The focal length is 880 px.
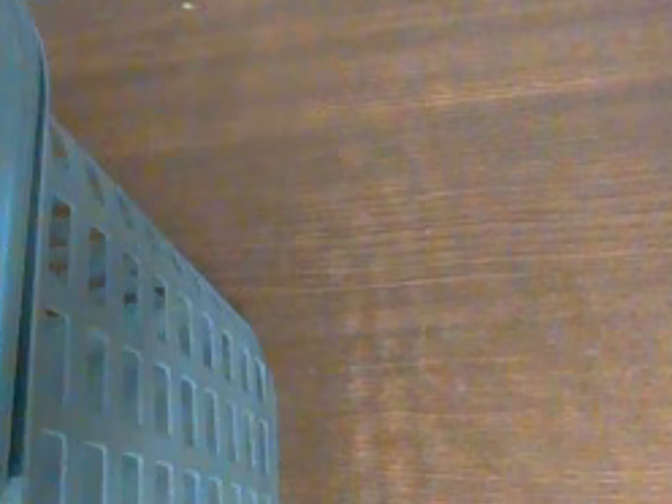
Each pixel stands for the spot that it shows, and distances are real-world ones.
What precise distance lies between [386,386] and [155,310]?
174 millimetres

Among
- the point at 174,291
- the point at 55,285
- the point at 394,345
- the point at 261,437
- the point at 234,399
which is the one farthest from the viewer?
the point at 394,345

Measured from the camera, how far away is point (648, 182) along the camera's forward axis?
46.0 cm

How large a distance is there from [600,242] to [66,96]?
1.271 ft

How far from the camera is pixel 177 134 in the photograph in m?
0.584

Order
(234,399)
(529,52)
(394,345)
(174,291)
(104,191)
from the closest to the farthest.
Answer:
(104,191) < (174,291) < (234,399) < (394,345) < (529,52)

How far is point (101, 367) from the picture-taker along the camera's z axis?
28.9 cm

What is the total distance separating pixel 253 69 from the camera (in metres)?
0.580

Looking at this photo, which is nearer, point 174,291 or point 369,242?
point 174,291

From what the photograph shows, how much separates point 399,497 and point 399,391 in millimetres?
56

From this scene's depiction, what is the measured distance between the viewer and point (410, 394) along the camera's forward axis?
46.5 centimetres

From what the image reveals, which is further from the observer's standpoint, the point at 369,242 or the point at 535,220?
the point at 369,242

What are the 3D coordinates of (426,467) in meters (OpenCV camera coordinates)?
(0.047, 0.111, 0.448)

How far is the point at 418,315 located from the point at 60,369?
25.8 centimetres

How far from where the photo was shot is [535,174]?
485 mm

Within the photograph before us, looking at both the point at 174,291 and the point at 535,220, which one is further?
the point at 535,220

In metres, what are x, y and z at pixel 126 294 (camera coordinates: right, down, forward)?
(-0.077, 0.016, 0.321)

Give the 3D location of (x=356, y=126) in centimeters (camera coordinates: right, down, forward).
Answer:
(1.2, -7.6, 53.8)

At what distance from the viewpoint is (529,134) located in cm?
49.4

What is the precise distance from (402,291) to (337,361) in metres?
0.053

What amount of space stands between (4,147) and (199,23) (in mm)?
401

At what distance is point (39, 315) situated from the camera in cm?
22.2

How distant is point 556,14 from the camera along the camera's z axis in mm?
516
